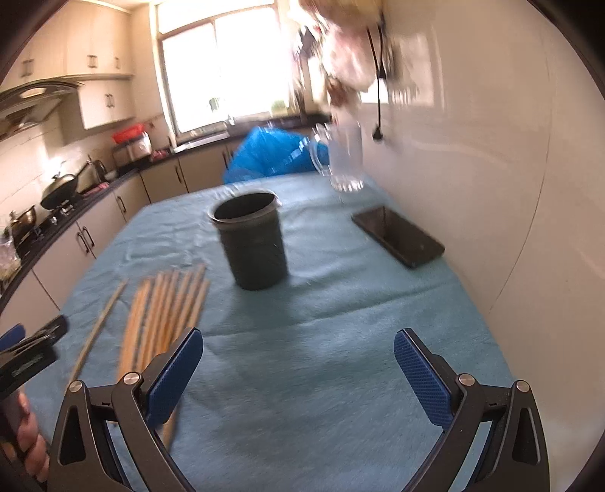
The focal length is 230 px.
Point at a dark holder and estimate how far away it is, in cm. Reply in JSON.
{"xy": [246, 221], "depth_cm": 22.5}
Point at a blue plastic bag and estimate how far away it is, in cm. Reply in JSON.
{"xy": [267, 152], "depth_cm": 82.1}
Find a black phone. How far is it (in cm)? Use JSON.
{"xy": [402, 238], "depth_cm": 32.3}
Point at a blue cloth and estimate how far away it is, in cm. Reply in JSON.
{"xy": [299, 397], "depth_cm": 17.4}
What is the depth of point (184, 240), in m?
0.411
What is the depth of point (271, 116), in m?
1.735
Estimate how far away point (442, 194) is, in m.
0.416
